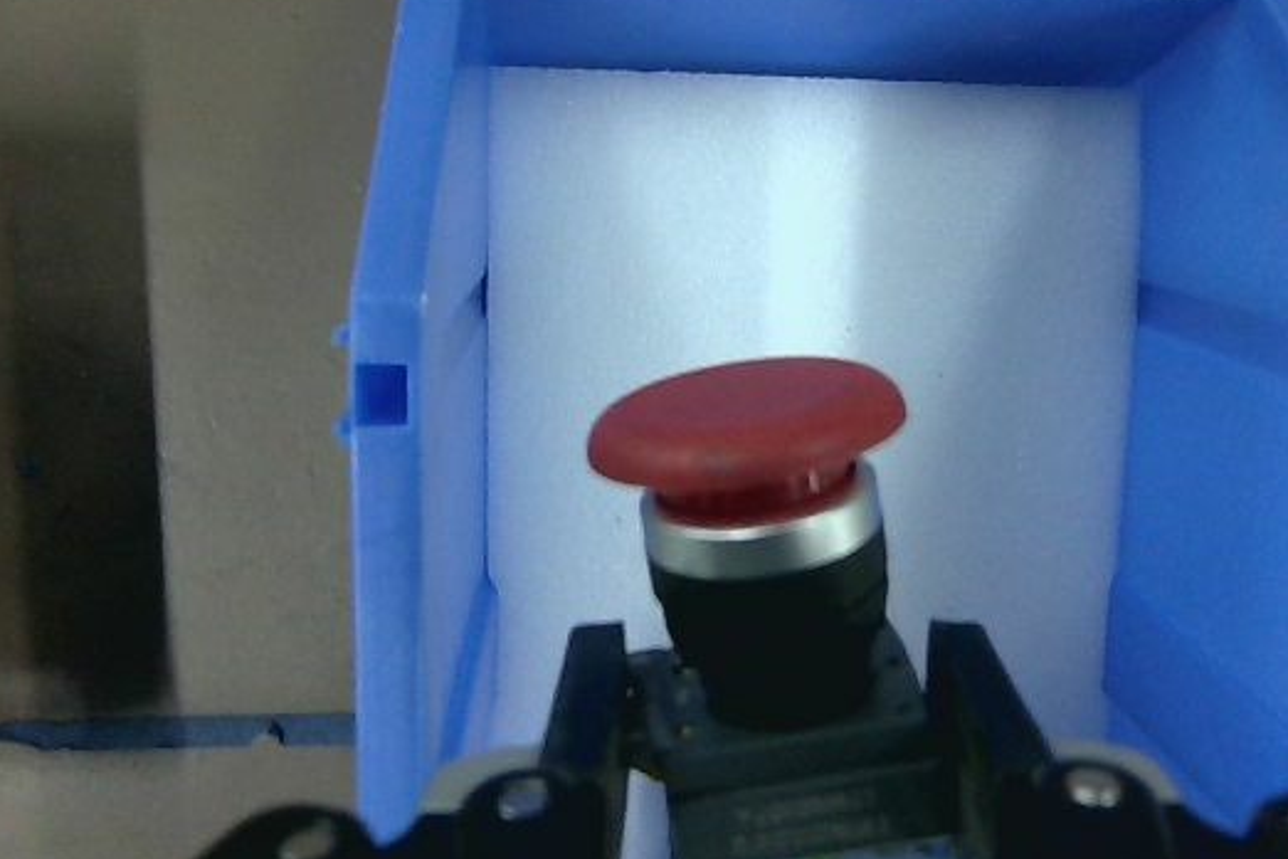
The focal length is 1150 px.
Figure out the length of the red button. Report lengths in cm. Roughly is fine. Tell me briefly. Roughly 4 cm.
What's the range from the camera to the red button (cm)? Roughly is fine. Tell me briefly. 14 cm.
